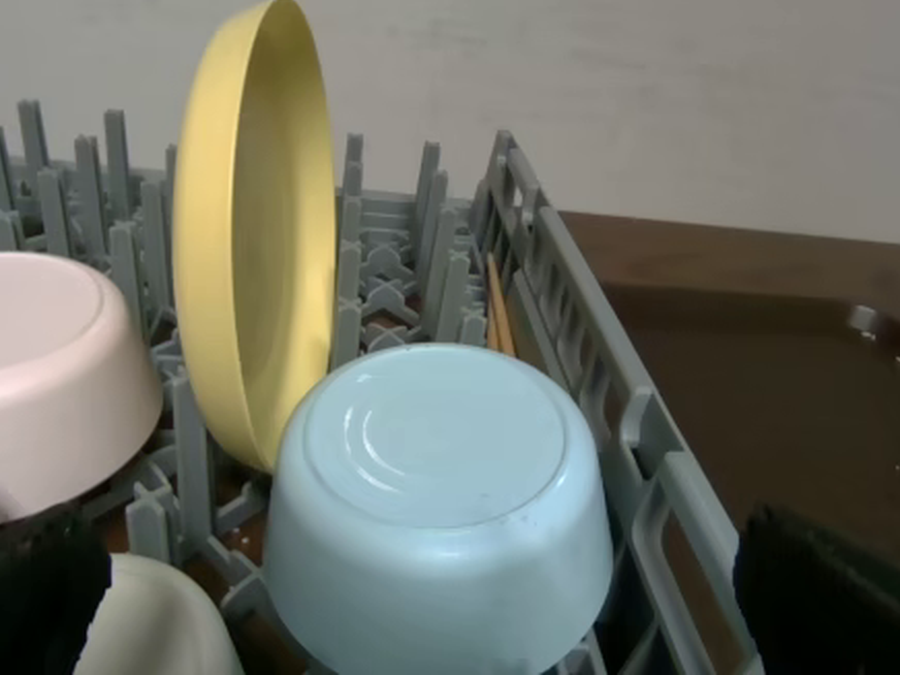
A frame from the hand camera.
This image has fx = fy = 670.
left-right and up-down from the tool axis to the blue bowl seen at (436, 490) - Right by 0.008 m and down by 0.056 m.
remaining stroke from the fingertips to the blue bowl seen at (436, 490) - 0.074 m.
